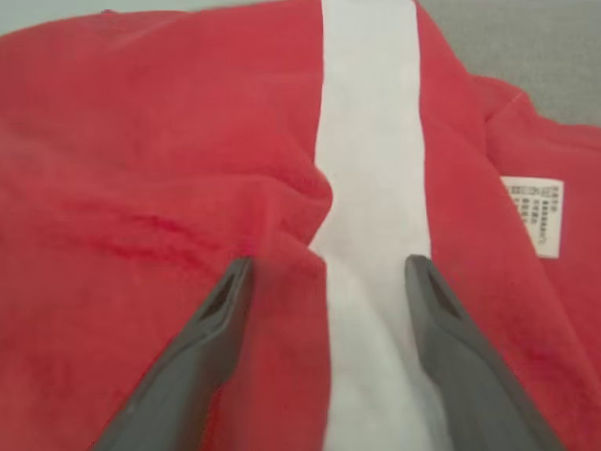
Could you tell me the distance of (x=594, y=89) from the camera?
0.471 ft

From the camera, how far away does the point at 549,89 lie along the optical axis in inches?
5.80

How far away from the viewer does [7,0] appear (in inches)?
15.79

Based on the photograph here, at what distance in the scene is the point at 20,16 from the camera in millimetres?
413

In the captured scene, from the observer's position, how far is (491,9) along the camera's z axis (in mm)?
190

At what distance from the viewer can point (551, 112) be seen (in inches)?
5.51

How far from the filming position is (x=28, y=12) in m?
0.409
